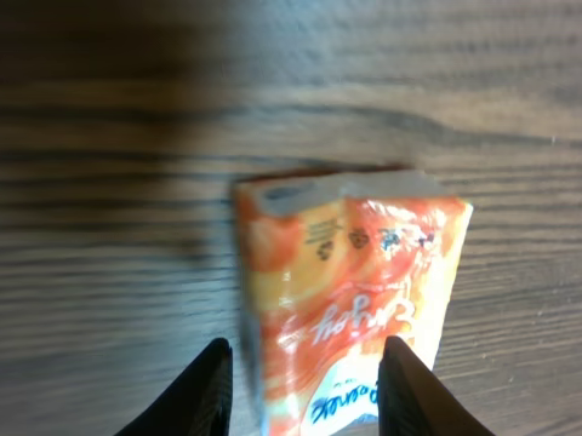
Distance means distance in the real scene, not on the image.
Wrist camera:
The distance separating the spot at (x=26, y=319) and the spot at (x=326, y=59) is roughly 10.3 centimeters.
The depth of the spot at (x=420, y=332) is 10.6 centimeters.
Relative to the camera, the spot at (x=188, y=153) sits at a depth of 9.6 centimeters.
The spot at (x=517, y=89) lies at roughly 10.8 centimeters from the camera.
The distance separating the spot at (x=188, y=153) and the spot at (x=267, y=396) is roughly 6.5 centimeters.
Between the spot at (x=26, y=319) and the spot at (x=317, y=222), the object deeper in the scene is the spot at (x=26, y=319).
